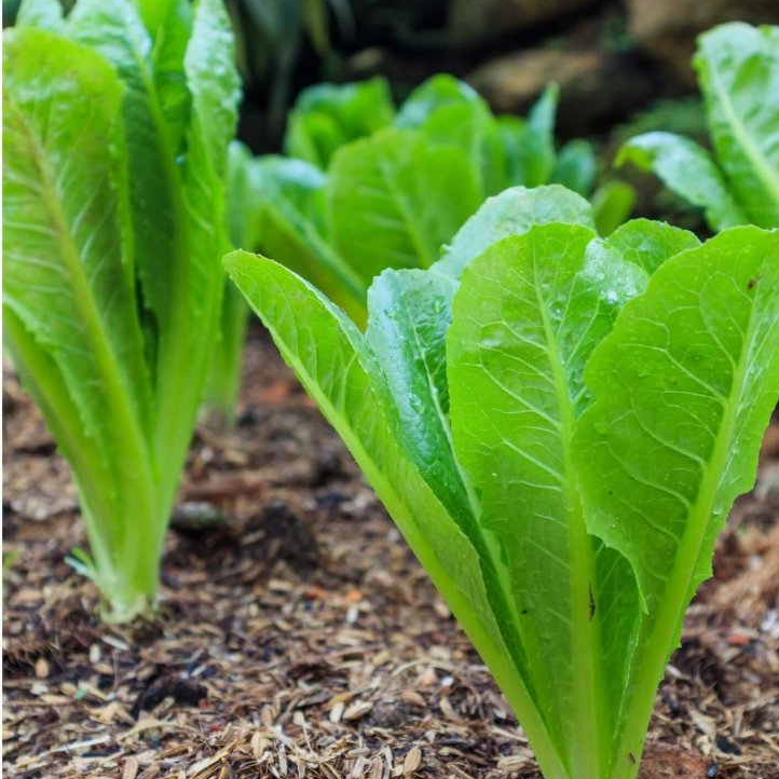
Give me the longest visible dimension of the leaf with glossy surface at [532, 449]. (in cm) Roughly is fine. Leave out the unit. 16
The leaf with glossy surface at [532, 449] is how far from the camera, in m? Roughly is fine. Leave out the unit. 0.46
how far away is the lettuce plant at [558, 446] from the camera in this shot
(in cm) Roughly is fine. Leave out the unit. 46
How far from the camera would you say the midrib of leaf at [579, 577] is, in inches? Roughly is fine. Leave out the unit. 19
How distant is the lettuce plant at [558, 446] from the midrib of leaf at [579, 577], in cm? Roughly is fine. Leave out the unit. 4
